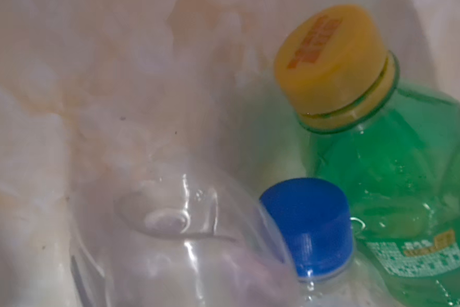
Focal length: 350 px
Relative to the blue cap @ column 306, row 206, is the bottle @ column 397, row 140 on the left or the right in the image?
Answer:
right
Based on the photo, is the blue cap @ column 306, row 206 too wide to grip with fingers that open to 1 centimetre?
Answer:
yes
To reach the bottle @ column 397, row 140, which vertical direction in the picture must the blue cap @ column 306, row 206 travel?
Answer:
up
